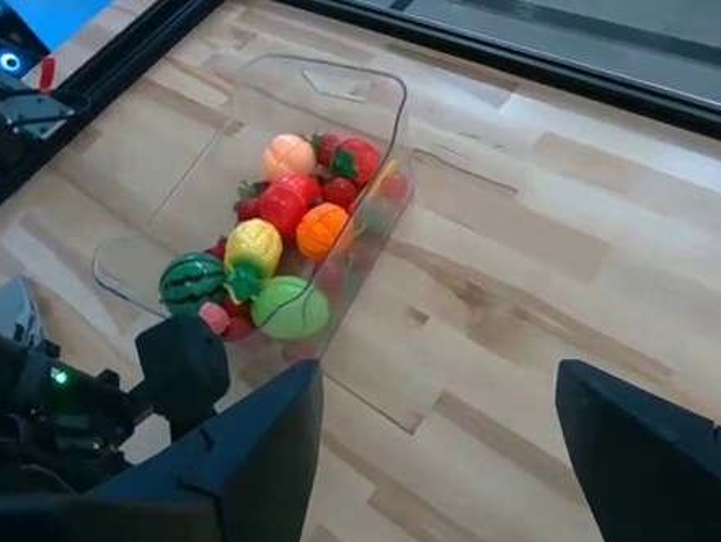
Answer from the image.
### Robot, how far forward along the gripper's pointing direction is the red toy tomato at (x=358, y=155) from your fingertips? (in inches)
15.8 inches

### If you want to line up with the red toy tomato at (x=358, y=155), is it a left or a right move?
Left

